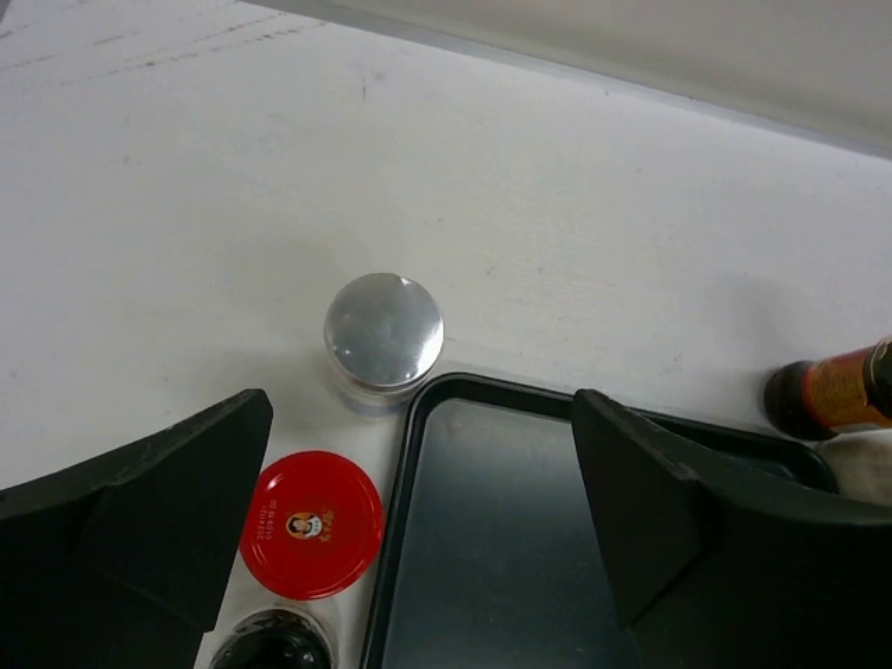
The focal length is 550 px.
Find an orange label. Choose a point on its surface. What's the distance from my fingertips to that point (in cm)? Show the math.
Where the fingertips would meet: pixel (418, 403), depth ≈ 14.9 cm
Orange label: pixel (836, 392), depth ≈ 38.8 cm
Ahead = object depth - fingertip depth = 38.8 - 14.9 = 23.9 cm
Right of the fingertips ≈ 29.4 cm
Down from the fingertips ≈ 2.0 cm
Straight-line distance = √(ahead² + right² + down²) = √(23.9² + 29.4² + 2.0²) = 37.9 cm
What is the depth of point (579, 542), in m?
0.399
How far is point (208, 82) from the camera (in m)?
0.449
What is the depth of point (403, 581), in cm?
37.3
